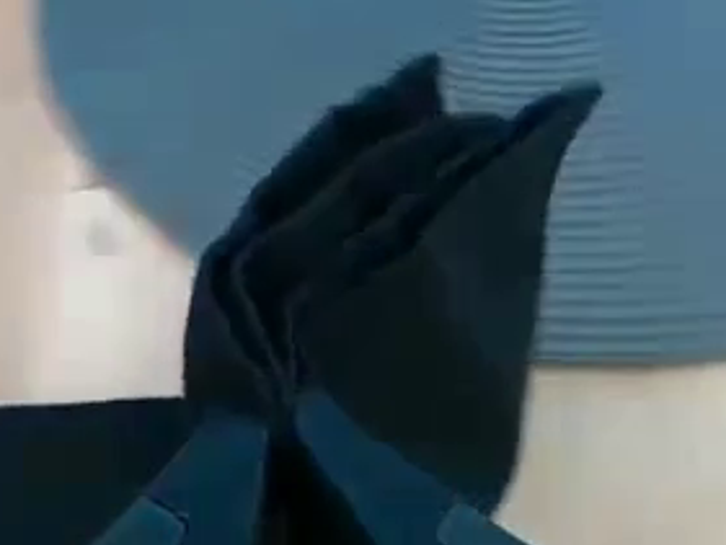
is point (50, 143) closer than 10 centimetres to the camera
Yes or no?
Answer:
No.
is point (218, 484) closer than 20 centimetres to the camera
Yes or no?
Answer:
Yes.
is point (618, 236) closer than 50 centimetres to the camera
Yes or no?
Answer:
Yes.
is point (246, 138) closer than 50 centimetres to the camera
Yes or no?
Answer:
Yes.
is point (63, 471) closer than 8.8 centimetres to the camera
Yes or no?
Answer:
No.
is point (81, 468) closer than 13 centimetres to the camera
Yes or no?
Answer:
No.
